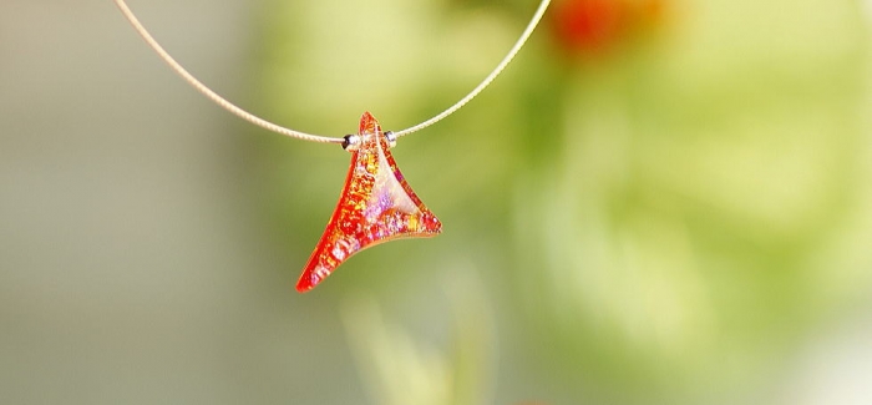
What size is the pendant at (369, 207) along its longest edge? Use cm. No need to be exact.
Around 4 cm, longest side.
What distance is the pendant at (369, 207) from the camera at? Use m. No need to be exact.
Its depth is about 0.25 m.
